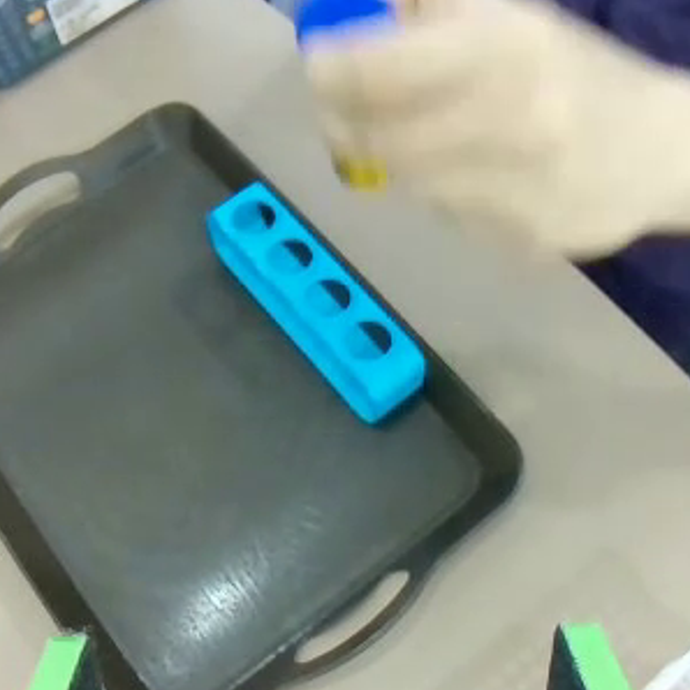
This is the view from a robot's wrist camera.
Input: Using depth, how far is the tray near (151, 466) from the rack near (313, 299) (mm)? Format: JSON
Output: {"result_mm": 150}
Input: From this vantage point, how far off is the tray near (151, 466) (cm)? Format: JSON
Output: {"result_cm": 53.7}
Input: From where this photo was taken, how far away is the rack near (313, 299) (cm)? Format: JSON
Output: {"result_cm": 50.7}
